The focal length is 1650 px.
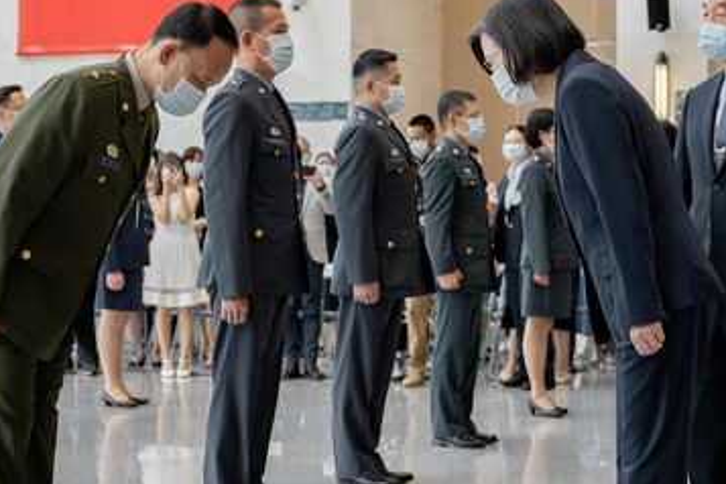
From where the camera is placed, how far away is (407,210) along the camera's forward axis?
758 centimetres

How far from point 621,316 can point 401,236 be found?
3494 mm

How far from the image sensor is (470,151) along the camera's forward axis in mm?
9434

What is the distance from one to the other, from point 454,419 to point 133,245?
3332 mm

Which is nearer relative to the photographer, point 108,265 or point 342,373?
point 342,373

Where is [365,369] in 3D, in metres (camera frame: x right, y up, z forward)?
(0.01, -0.56, 7.31)

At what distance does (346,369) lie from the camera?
7.32m

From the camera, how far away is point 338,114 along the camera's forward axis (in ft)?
56.6

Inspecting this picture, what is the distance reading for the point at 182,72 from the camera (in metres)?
4.52

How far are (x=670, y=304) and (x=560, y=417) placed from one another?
6.03m

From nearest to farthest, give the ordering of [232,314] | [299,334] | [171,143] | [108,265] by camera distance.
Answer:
[232,314] → [108,265] → [299,334] → [171,143]

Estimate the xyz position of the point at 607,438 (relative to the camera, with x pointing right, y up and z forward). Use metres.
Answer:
(1.33, -1.07, 9.02)

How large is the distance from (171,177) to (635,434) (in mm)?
9685

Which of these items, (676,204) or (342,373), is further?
(342,373)

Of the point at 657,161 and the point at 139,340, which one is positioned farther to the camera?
the point at 139,340

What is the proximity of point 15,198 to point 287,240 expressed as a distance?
1.92 metres

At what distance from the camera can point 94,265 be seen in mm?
4399

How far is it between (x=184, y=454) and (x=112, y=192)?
4.09 meters

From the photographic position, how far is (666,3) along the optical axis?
691 inches

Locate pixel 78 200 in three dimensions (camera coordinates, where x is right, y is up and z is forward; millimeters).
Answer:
(-747, 109, 4346)

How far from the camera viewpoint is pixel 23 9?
18.1 meters

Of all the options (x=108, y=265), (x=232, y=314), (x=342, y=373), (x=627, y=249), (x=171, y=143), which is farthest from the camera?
(x=171, y=143)

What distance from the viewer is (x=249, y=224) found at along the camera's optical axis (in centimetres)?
597
